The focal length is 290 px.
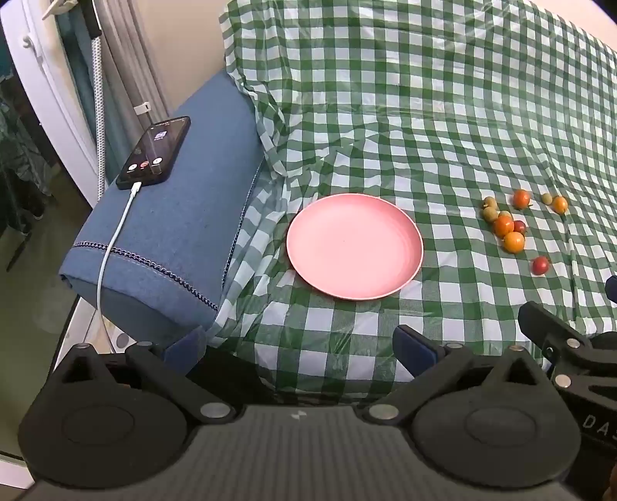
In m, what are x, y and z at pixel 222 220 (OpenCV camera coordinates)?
(-0.103, -0.049, 0.365)

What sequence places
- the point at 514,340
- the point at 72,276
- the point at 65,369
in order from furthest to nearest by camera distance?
the point at 514,340
the point at 72,276
the point at 65,369

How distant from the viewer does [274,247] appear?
0.410 meters

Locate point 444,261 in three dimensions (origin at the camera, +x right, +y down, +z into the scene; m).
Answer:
(0.218, 0.006, 0.396)

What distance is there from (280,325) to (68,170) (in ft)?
3.236

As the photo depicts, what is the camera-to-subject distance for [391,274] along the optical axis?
1.264 feet

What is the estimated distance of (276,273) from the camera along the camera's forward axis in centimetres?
39.1

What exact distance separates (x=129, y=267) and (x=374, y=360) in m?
0.293

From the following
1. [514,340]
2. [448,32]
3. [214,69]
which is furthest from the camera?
[214,69]

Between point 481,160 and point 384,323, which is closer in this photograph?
point 384,323

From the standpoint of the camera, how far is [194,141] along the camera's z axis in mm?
372

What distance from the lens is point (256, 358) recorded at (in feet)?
1.122

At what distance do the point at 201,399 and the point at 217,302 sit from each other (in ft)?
0.893

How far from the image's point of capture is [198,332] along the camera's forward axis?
12.7 cm

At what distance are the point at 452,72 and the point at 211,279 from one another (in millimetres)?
728

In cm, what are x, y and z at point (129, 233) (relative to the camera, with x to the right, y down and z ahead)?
(-18.0, -2.5, 26.3)

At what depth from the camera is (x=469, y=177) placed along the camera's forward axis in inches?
19.84

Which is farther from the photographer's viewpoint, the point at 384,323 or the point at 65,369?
the point at 384,323

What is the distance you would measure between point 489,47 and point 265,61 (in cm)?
58.7

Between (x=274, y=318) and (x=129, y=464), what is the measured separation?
32.2 cm

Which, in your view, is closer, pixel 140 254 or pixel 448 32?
pixel 140 254

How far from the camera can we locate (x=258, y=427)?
0.176 feet

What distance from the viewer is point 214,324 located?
31.5 centimetres
